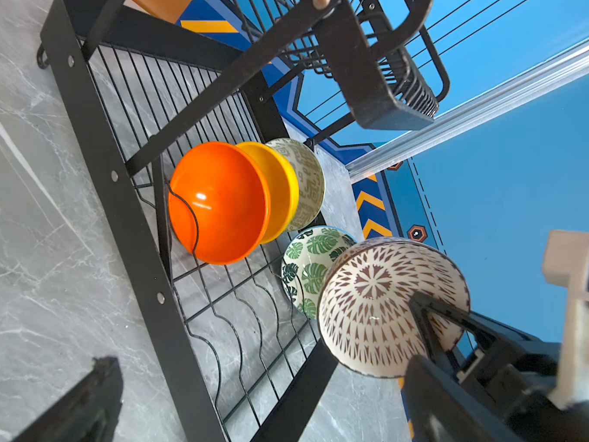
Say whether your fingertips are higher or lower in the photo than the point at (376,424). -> The fingertips are higher in the photo.
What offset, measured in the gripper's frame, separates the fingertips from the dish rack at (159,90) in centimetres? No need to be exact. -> Looks like 14 centimetres to the left, 4 centimetres up and 33 centimetres forward.
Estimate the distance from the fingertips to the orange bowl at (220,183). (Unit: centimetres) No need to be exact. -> I'd put it at 23 centimetres.
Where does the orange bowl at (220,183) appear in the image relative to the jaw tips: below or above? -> The orange bowl at (220,183) appears above the jaw tips in the image.
